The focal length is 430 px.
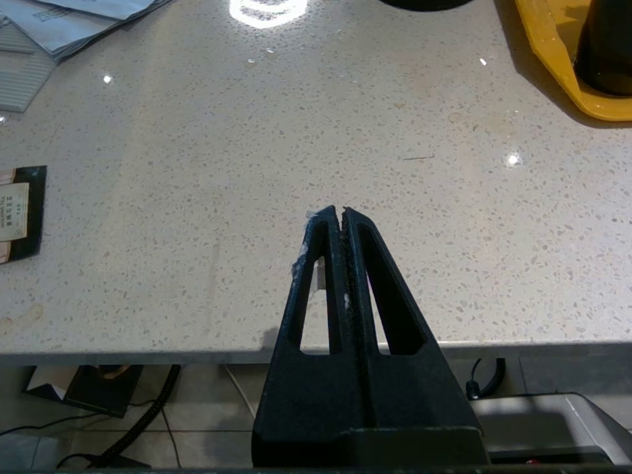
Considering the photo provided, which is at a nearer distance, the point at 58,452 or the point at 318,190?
the point at 318,190

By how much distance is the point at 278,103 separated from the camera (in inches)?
14.99

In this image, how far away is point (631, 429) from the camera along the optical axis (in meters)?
0.979

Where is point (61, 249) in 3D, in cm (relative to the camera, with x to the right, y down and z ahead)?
(-19.9, 0.9, 32.1)

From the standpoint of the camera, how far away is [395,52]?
1.331ft

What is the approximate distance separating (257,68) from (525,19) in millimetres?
249

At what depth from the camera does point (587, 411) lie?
2.515 ft

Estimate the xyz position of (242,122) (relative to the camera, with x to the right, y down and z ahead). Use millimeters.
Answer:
(-65, -101, 371)

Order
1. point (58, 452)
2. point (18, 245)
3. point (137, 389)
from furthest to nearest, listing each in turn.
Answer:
point (137, 389), point (58, 452), point (18, 245)

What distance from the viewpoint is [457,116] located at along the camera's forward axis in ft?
1.189

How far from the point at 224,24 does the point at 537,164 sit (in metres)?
0.331

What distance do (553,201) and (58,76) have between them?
465mm

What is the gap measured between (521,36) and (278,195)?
0.286 metres

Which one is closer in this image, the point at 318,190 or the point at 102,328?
the point at 102,328

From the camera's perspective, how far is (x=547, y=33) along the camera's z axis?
375 millimetres

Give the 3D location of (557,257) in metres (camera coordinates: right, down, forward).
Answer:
(0.166, 0.014, 0.296)

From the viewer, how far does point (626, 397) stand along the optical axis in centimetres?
101.7

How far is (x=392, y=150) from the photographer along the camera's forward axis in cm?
34.8

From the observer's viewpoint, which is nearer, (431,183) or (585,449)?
(431,183)

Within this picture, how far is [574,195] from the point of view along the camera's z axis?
319mm

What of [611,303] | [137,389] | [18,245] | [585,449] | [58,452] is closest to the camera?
[611,303]

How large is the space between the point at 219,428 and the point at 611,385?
3.191ft

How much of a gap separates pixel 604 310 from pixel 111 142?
15.79 inches
